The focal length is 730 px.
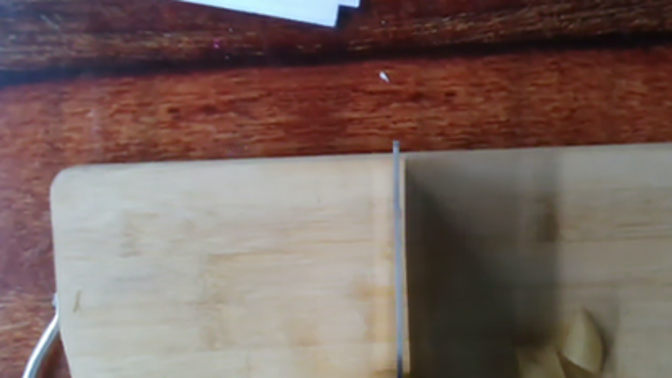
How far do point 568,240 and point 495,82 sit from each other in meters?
0.075

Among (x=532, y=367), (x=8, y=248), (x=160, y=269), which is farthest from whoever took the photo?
(x=8, y=248)

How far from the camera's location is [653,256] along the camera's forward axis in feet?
0.965

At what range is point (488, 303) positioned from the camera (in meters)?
0.301

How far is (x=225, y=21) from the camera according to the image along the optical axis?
325 millimetres

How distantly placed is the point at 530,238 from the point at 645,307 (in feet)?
0.183

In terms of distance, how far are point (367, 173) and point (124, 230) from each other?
10.2cm

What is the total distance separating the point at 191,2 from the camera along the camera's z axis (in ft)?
1.070

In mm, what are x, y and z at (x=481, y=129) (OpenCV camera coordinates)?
(63, -26, 316)

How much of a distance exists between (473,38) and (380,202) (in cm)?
8.3

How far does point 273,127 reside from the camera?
12.77 inches

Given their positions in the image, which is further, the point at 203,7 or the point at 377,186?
the point at 203,7

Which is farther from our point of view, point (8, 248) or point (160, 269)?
point (8, 248)

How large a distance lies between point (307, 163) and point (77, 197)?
9.5 cm

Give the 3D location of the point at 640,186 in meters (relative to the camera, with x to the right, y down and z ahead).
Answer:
(0.125, -0.001, 0.294)

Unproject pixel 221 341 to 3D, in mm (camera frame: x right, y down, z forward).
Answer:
(-47, 63, 311)

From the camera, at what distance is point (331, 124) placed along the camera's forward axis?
32.2 centimetres

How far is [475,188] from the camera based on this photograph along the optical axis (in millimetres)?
300

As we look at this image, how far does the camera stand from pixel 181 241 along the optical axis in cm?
31.1

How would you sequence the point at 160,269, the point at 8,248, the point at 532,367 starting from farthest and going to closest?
the point at 8,248 → the point at 160,269 → the point at 532,367

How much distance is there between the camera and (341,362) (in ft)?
1.005

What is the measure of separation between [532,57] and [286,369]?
169 millimetres

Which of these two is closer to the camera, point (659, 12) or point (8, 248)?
point (659, 12)
